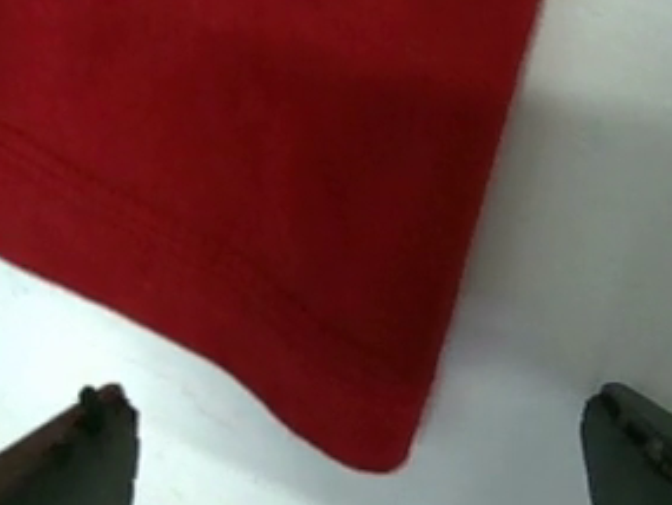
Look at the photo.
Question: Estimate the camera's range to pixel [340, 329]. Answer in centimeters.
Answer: 16.4

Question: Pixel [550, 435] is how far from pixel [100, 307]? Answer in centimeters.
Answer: 10.5

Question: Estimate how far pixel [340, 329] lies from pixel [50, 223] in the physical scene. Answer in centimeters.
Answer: 6.8

